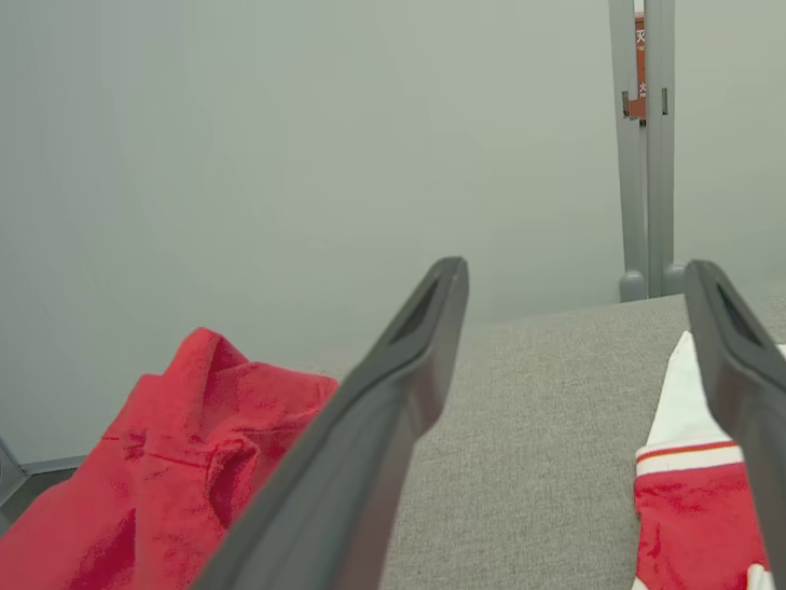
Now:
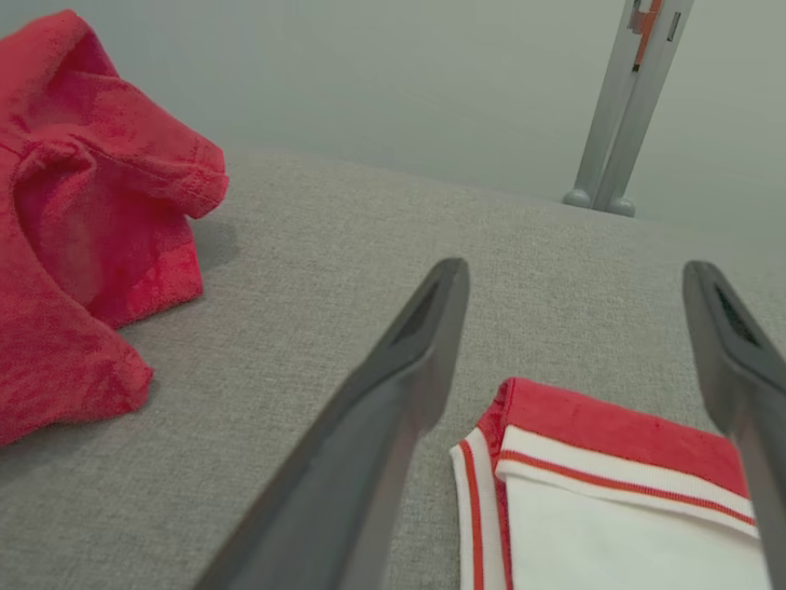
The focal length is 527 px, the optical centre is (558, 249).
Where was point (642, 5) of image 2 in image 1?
[630, 94]
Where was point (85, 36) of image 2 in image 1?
[218, 341]
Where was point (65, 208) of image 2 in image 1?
[247, 494]
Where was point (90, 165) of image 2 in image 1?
[255, 450]
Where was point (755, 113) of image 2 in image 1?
[768, 144]
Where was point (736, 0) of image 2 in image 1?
[712, 56]
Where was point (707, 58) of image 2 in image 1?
[705, 114]
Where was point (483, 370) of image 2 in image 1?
[619, 507]
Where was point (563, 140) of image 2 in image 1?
[600, 231]
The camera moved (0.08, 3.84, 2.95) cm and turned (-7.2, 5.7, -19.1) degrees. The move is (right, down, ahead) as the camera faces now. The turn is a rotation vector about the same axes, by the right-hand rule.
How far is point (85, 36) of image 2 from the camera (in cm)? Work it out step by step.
Same point in image 1: (218, 341)
Lens distortion: too large to triangulate
Estimated depth ≈ 19.4 cm
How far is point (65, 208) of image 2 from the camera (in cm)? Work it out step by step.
Same point in image 1: (247, 494)
Lens distortion: too large to triangulate
Estimated depth ≈ 17.7 cm
